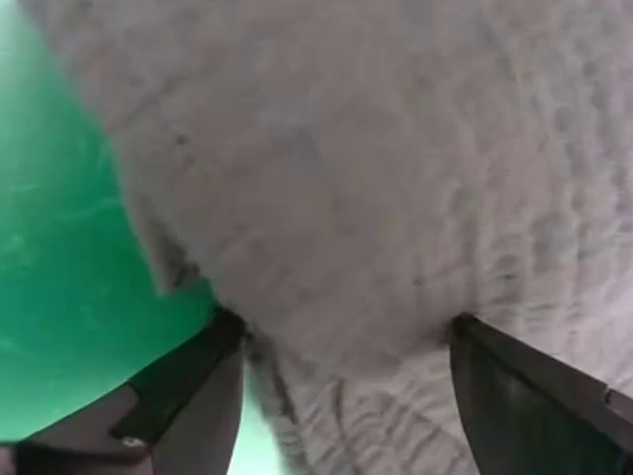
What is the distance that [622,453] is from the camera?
0.06m

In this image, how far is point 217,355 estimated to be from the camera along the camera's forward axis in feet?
0.27

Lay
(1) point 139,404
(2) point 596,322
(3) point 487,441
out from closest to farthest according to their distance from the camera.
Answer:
(1) point 139,404, (3) point 487,441, (2) point 596,322

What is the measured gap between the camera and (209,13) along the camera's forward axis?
3.30 inches

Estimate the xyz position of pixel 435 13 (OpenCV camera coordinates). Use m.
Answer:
(0.021, -0.041, 0.098)

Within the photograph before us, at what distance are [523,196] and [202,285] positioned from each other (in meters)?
0.07

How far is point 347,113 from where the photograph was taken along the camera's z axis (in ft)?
0.31

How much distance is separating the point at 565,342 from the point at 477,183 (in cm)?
5.1

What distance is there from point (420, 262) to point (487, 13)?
0.159ft

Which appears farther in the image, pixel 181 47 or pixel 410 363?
pixel 410 363

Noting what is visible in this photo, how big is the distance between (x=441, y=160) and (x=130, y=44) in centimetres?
5.9

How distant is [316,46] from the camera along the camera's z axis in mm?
90

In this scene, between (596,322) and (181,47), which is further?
(596,322)

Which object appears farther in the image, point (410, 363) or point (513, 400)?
point (410, 363)

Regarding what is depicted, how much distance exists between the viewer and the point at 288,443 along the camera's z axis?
0.11 metres

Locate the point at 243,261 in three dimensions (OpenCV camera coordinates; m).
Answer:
(-0.014, 0.004, 0.096)

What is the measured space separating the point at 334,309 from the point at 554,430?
0.04m

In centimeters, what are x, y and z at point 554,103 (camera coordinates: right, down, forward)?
(4.8, -2.7, 11.0)

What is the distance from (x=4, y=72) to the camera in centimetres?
7.9

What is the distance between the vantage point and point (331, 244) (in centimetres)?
9.9

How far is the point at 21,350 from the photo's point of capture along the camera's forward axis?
0.09m

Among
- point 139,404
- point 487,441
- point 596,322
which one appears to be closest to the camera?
point 139,404

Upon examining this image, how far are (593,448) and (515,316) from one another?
61 mm
